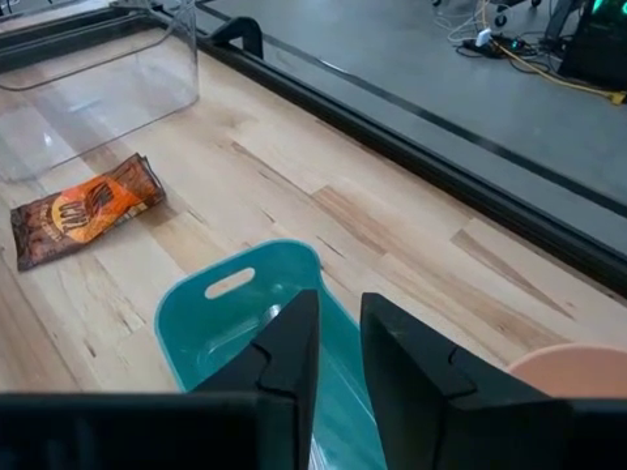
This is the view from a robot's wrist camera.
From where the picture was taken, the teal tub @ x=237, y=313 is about 11.1 inches away.
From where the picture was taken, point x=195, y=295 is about 9.8 inches away.
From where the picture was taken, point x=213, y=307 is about 10.4 inches away.
